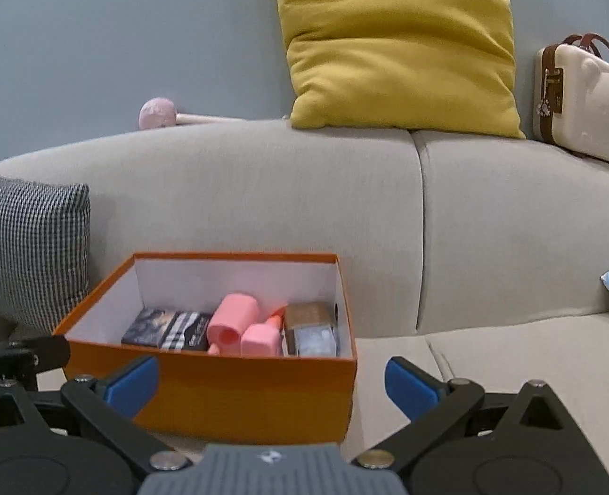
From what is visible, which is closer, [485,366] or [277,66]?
[485,366]

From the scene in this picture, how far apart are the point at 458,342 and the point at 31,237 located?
647 mm

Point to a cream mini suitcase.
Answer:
(585,103)

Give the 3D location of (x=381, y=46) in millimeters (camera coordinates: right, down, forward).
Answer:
(124, -315, 478)

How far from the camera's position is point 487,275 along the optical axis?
51.9 cm

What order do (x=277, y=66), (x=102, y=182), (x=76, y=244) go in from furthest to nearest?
1. (x=277, y=66)
2. (x=102, y=182)
3. (x=76, y=244)

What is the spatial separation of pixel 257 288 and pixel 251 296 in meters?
0.015

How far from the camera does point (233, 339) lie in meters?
0.438

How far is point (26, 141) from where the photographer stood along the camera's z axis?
2.068ft

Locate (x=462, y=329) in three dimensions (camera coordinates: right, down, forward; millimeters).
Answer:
(265, 131, 535)

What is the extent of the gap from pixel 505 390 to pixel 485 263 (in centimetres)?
20.9

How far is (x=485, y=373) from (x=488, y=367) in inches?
0.59

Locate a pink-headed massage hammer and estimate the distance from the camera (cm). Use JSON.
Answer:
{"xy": [166, 114], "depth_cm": 60.0}

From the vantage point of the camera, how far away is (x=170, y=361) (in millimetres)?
281

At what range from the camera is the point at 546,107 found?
550 mm

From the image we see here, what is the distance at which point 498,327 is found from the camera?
0.533m

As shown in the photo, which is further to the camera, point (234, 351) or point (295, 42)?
point (295, 42)

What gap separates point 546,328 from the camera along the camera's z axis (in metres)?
0.491

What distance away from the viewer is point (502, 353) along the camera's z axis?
450mm
